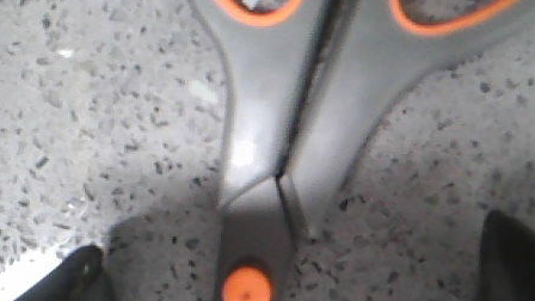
- Suppose the handle at (383,53) gets nudged to the left in the picture; would it end up more centred?
= yes
- Does nudging the handle at (383,53) on its left side, as the camera sees it, move it farther or closer, relative to the scissors at (288,160)?
= farther
- If you read the image row by row starting at the top edge, which of the scissors at (288,160) or the handle at (383,53) comes up first?
= the handle
- Discarding the one that sits higher in the picture, which of the scissors at (288,160) or the handle at (383,53) is kept?
= the scissors
